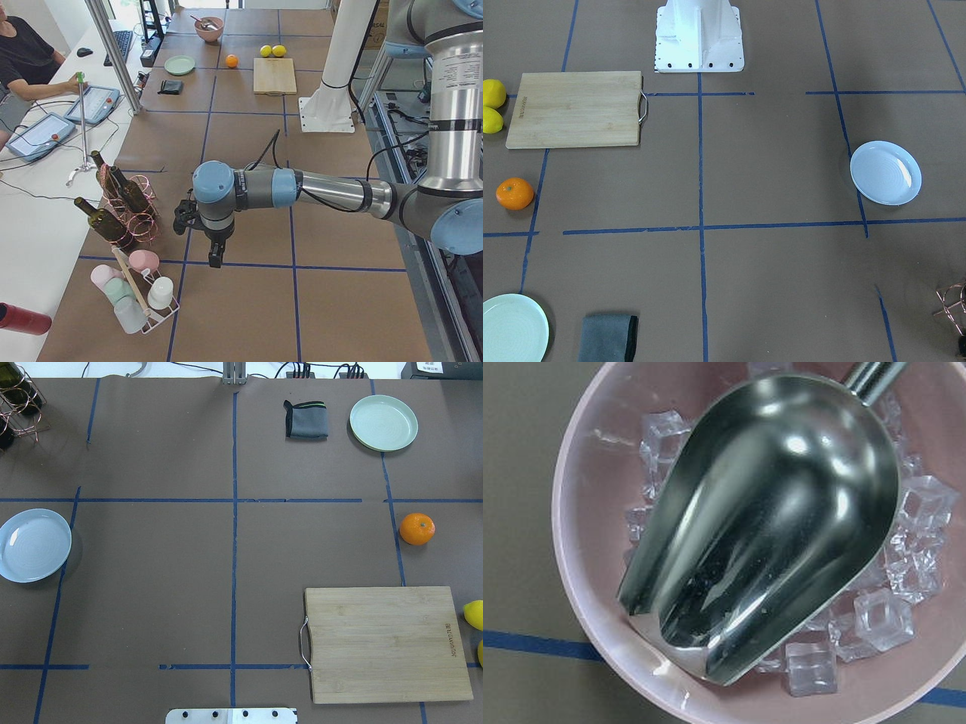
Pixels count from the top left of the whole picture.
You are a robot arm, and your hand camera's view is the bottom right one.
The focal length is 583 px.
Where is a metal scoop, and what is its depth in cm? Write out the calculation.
Location: (758, 529)
Opposite edges: (691, 432), (888, 531)
Span in the image = sqrt((888 - 691)^2 + (531 - 432)^2) = 220 px
Physical span ≈ 9.8 cm
Depth = focal length * physical span / span in the image = 583 * 9.8 / 220 = 26.0 cm
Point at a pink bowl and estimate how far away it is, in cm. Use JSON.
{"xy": [733, 722], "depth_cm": 26.5}
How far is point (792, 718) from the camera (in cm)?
27.6
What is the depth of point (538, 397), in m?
0.350
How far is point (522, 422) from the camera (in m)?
0.351
